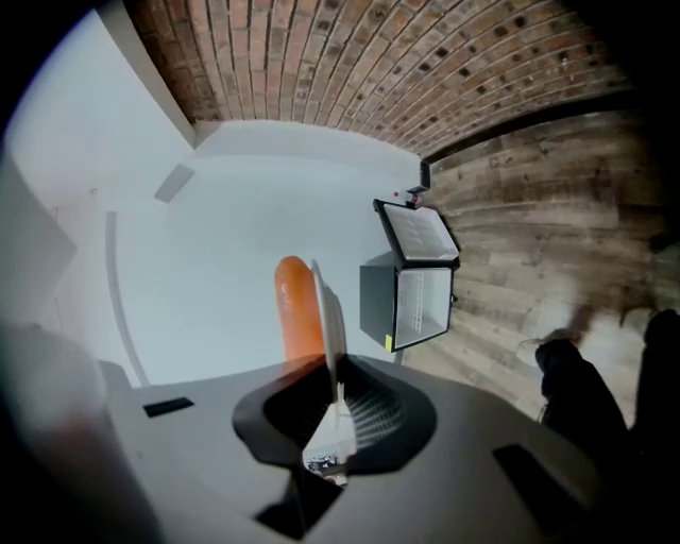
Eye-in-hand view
Q: how far away is the spot at (220, 145) from the open fridge at (409, 299)
Use a full sentence.
A: The distance separating the open fridge at (409, 299) and the spot at (220, 145) is roughly 128.2 centimeters.
Q: Taking depth into account, what's the distance between the spot at (397, 236) and the spot at (202, 266)? Use a full sentence.
A: From the spot at (397, 236) to the spot at (202, 266) it is 101.4 centimeters.
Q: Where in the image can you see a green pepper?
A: I'd need a view that shows the green pepper, and this one doesn't.
Q: From where this photo was taken, how far away is the spot at (361, 317)? Use a full sentence.
A: From the viewpoint of this photo, the spot at (361, 317) is 99.1 centimeters away.
